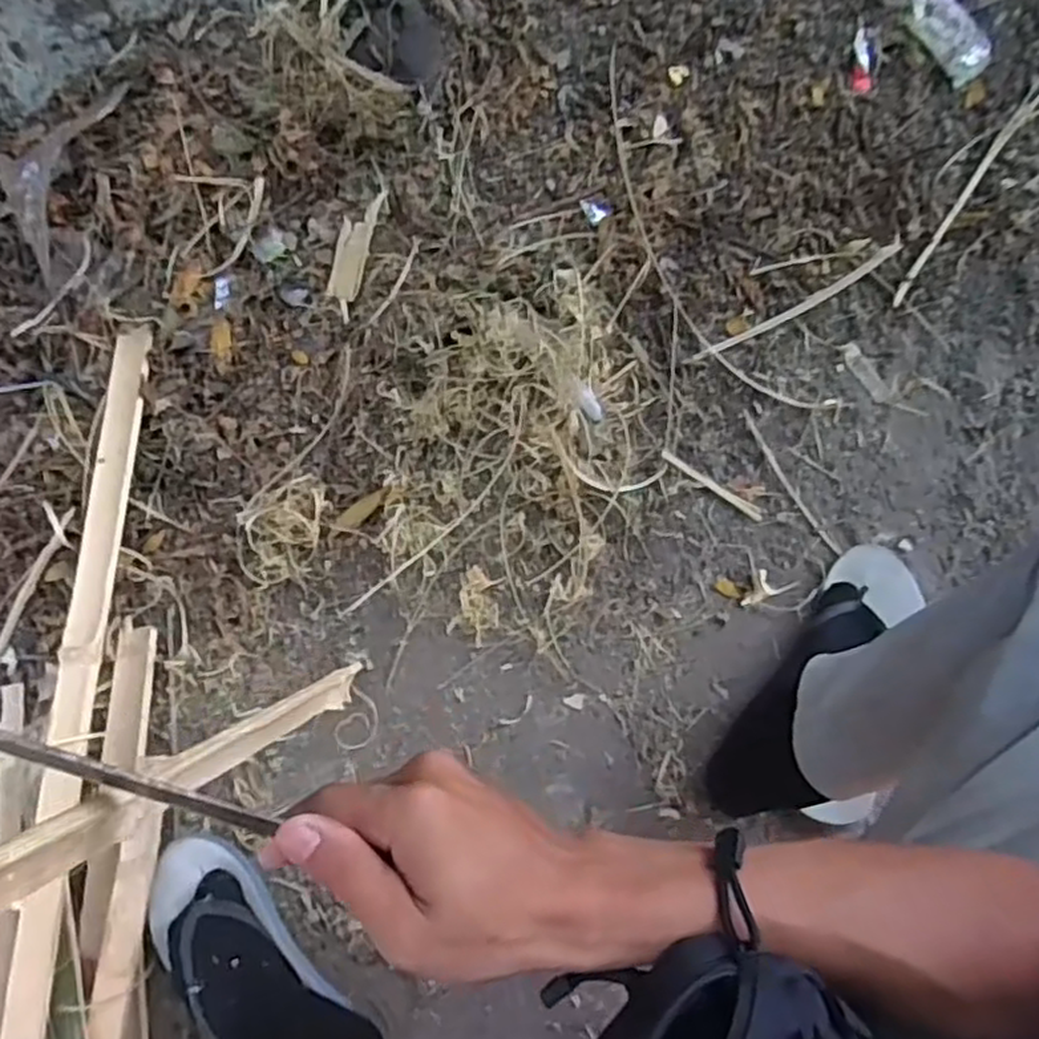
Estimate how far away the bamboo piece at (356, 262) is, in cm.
76.8
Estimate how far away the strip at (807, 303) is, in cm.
83.3
